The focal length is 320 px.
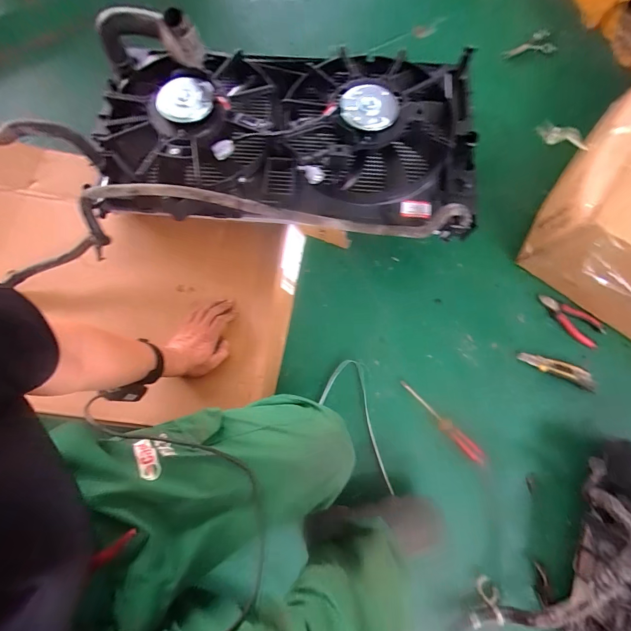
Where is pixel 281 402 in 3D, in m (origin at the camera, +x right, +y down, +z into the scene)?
(-0.055, 0.140, 0.523)

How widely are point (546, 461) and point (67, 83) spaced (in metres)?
1.39

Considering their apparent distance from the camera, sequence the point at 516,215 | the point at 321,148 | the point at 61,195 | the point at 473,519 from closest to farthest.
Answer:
the point at 321,148, the point at 473,519, the point at 61,195, the point at 516,215

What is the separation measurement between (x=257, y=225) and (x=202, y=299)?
19.4 centimetres

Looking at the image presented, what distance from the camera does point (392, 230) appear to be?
58.7cm

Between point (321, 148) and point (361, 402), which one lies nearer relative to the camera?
point (321, 148)

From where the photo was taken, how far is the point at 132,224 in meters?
0.71

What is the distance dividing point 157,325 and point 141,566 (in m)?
0.44

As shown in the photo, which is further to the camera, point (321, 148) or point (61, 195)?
point (61, 195)

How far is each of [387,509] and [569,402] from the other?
45.4 cm

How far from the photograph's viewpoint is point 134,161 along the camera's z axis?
0.66 m

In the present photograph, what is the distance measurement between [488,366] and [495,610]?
0.46 m

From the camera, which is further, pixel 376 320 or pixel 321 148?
pixel 376 320

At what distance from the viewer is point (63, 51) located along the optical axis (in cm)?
71.7

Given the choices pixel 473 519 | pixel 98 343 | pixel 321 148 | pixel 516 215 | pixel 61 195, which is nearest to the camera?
pixel 98 343

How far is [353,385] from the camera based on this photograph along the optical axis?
2.323 feet

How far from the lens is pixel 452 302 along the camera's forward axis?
0.74m

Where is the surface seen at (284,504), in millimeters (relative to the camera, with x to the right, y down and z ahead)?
(-42, 257, 438)

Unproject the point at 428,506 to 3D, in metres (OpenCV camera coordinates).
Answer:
(0.213, 0.361, 0.610)

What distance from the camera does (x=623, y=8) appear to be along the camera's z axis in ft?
2.40

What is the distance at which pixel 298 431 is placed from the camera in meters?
0.47

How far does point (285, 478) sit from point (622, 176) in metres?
0.80

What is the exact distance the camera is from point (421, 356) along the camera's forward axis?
72.5 centimetres
